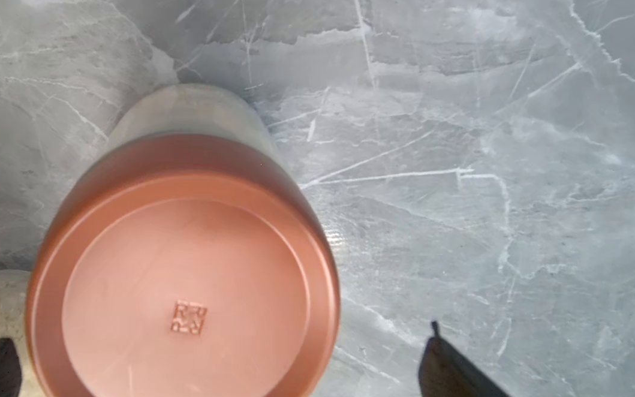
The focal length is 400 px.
is the red-lidded jar at (184,308) behind the spot at (375,288) depth-wise
Return a boolean.
=> false
How far is the spot at (394,312) from me, looking through this camera, in meters? Reply in plain English.
=> The distance from the camera to the spot at (394,312) is 0.279 m.
Which sits in front relative to the camera, the spot at (403,285) or the spot at (237,345)? Reply in plain English.
=> Comparing how far the spot at (403,285) and the spot at (237,345) are from the camera, the nearer is the spot at (237,345).
depth from camera for the spot at (48,162)
Answer in meters. Reply in plain English.
=> The distance between the lens and the spot at (48,162) is 0.185 m.
the spot at (234,60) further than 0.1 m from cam
Return a boolean.
=> true
